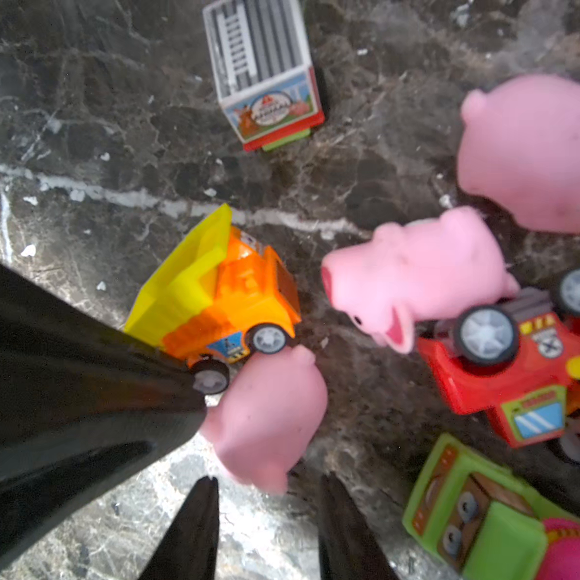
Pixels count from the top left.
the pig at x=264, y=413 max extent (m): 0.04
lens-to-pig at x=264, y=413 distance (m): 0.10
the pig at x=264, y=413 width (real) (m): 0.03
